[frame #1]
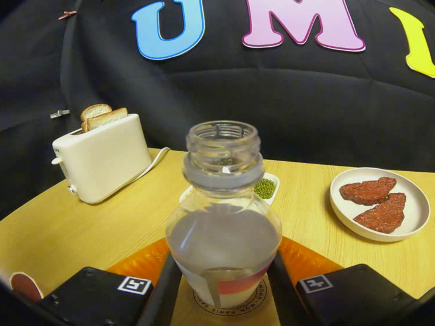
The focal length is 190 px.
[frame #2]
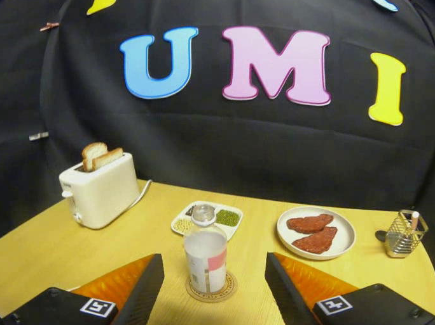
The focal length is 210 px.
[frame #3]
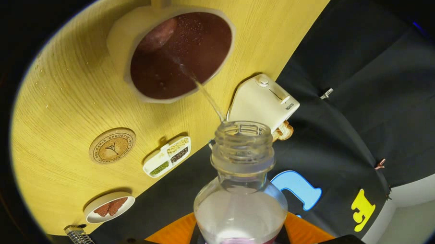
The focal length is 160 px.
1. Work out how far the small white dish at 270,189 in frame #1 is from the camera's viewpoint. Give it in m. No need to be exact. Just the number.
0.31
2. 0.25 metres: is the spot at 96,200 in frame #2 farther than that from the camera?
yep
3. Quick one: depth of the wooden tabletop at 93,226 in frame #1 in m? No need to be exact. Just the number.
0.29
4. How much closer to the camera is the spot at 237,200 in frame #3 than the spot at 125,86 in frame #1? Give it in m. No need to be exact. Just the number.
0.56
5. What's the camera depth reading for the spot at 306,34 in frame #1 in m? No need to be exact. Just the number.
0.35
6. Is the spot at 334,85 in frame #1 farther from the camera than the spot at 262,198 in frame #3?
yep
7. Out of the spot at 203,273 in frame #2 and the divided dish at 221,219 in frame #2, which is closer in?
spot at 203,273 in frame #2
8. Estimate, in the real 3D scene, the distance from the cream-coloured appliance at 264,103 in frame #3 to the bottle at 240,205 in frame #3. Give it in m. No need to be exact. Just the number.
0.35
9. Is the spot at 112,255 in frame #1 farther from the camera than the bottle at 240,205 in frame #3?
yep
